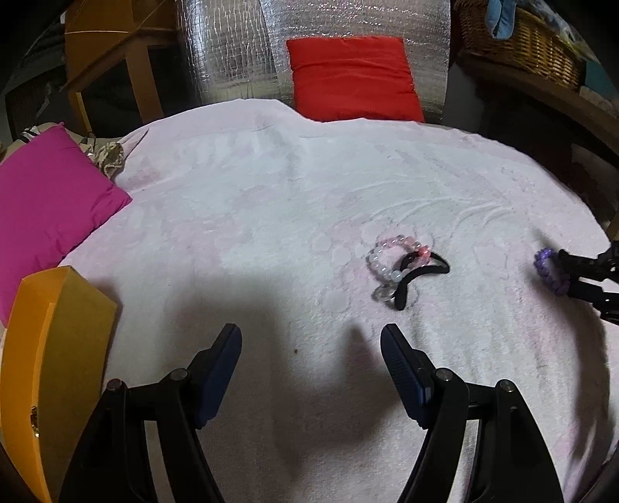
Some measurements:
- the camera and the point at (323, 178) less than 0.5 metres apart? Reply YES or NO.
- YES
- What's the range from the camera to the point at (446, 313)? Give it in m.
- 0.144 metres
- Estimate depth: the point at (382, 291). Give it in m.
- 0.163 metres
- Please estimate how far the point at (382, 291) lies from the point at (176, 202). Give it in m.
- 0.280 metres
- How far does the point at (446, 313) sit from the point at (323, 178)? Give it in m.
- 0.201 metres
